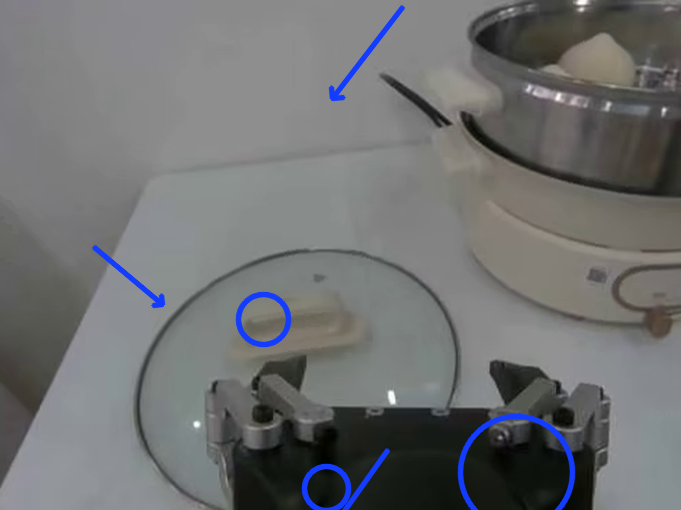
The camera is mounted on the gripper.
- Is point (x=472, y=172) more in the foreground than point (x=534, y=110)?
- no
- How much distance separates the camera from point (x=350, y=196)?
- about 601 millimetres
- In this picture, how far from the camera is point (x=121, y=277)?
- about 511 millimetres
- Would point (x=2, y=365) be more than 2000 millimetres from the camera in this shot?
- no
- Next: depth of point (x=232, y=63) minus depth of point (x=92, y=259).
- about -140 millimetres
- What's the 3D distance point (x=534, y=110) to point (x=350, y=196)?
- about 305 millimetres
